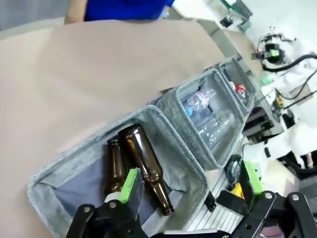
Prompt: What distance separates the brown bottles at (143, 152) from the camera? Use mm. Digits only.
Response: 333

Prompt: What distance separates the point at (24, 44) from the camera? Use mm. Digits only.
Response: 312

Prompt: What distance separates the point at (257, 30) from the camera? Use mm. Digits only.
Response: 2507

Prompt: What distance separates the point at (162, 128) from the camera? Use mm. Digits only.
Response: 375

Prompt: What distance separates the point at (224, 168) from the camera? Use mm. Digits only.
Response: 777

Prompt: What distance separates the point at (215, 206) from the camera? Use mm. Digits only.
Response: 657

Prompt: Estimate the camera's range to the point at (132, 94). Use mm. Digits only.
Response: 449

